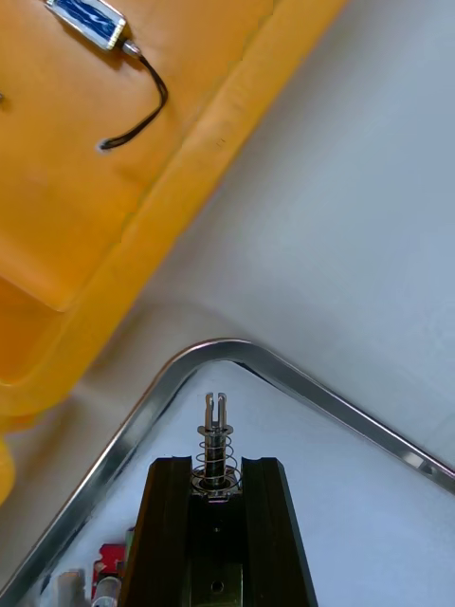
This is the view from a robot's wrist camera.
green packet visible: N.
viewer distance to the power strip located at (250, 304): Not found.
straight-line distance the metal tray located at (285, 366) to the surface at (378, 386): 0.08 meters.
